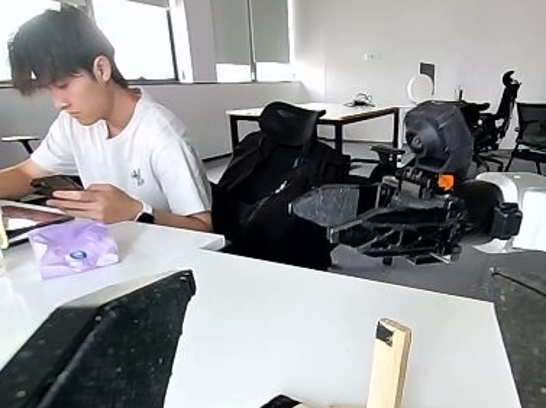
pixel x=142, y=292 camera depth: 80 mm
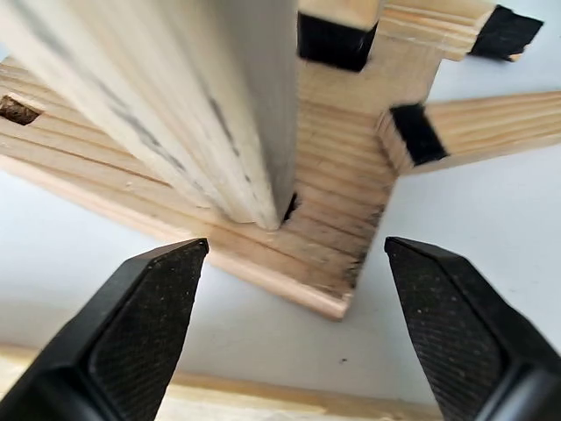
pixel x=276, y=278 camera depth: 102 mm
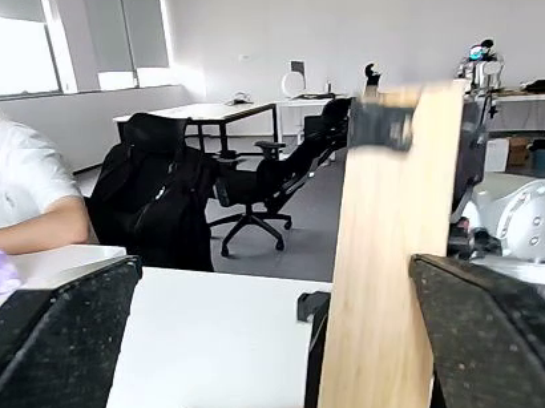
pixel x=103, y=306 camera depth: 78 mm
